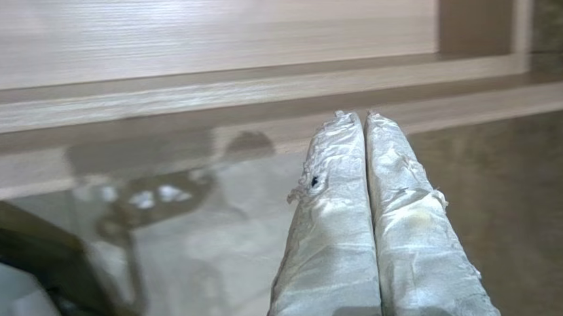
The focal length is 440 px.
**Question:** Estimate the true distance between the surface at column 155, row 55 and the surface at column 219, row 251. [centimeters]
**Answer:** 42.7

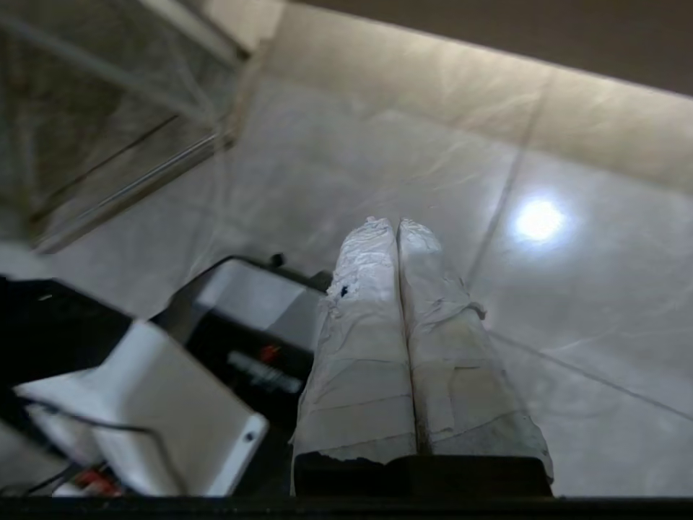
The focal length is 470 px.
**Question:** Estimate the true distance between the surface at column 420, row 94 and the surface at column 418, row 121. [centimeters]
**Answer:** 5.3

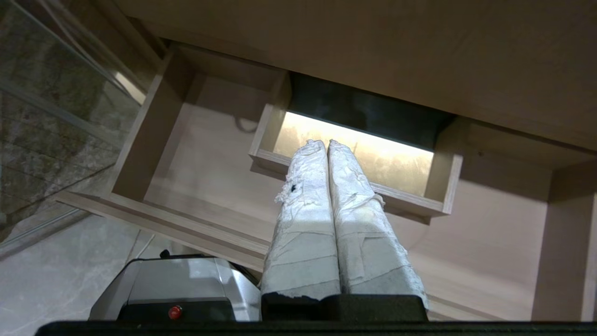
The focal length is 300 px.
**Question:** Estimate the true distance between the surface at column 465, row 267 and the surface at column 546, row 274. [centimeters]
**Answer:** 15.7

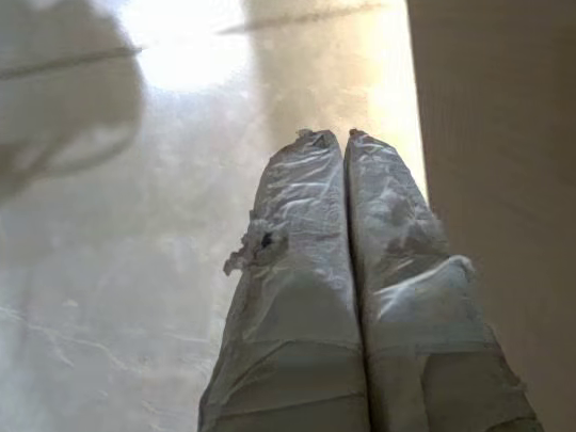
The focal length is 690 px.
**Question:** Estimate the true distance between the surface at column 150, row 158 and the surface at column 102, row 109. [centimeters]
**Answer:** 6.1

